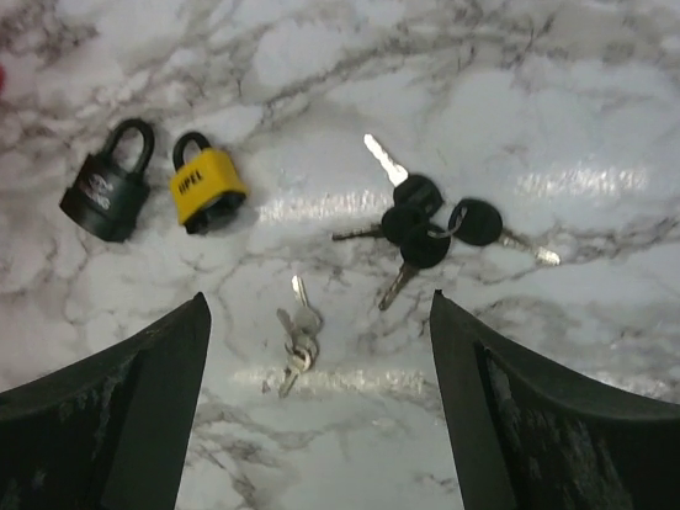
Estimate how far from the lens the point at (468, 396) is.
4.1 in
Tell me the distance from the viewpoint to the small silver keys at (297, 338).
12.7 in
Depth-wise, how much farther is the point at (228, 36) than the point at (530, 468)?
10.3 in
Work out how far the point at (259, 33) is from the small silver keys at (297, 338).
8.2 in
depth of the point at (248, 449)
13.4 in
